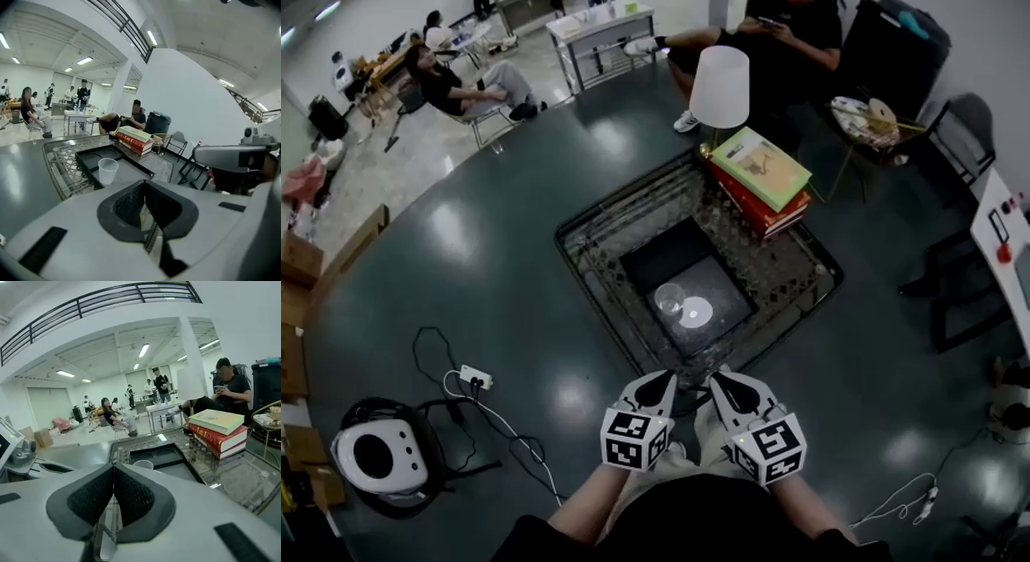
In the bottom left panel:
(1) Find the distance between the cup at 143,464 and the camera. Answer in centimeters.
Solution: about 36.1 cm
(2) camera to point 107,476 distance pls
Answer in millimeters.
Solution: about 94 mm
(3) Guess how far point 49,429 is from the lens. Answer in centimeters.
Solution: about 338.3 cm
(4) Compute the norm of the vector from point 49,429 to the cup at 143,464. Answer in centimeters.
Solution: about 482.7 cm
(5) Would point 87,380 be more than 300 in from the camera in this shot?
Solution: no
